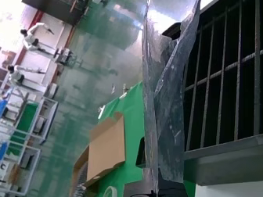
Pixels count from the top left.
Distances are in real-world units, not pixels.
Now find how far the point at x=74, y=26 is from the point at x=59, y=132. Around 3.56 metres
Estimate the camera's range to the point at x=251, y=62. Around 0.50 metres
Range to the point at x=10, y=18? Around 7.54 metres
